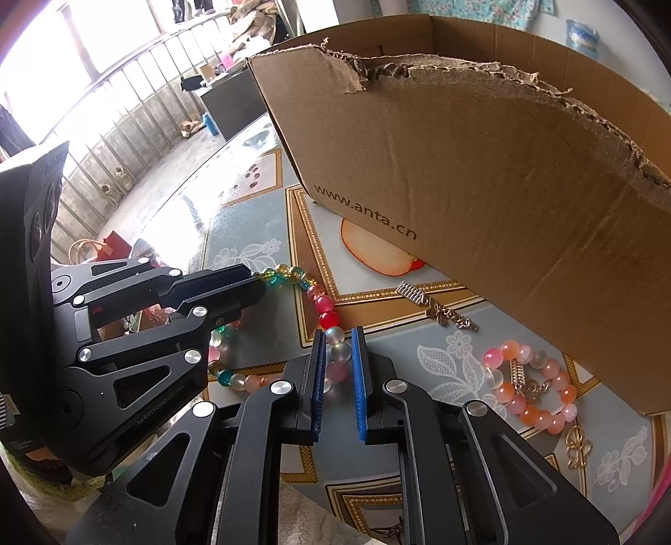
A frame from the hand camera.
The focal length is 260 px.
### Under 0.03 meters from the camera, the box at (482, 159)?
No

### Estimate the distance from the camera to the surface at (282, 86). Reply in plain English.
It's 0.09 meters away.

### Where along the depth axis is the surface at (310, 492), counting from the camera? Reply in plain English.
I'd estimate 0.09 meters.

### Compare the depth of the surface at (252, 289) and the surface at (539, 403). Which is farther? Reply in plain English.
The surface at (252, 289), I'd say.

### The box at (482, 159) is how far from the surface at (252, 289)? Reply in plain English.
Just about 0.13 meters.

